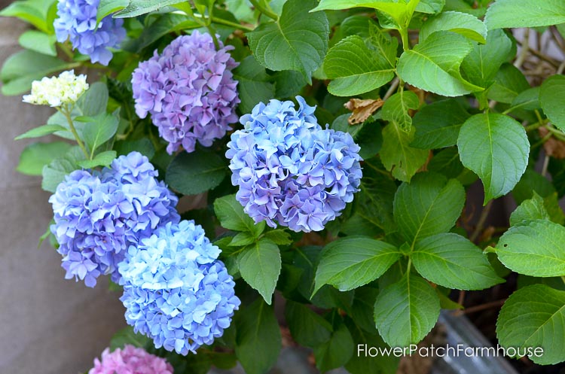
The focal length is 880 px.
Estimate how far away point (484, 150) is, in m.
1.031
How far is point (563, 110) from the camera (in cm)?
104.5
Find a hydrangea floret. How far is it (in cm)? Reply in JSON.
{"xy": [292, 167], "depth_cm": 99.6}
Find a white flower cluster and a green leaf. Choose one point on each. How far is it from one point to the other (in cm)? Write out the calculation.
White flower cluster: at (57, 89), depth: about 111.6 cm
Green leaf: at (494, 151), depth: about 102.5 cm
Difference across the image: about 54.0 cm
Depth difference = 111.6 - 102.5 = 9.1 cm
Straight-line distance = sqrt(difference across the image^2 + depth difference^2) = sqrt(54.0^2 + 9.1^2) = 54.8 cm
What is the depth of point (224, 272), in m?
1.090
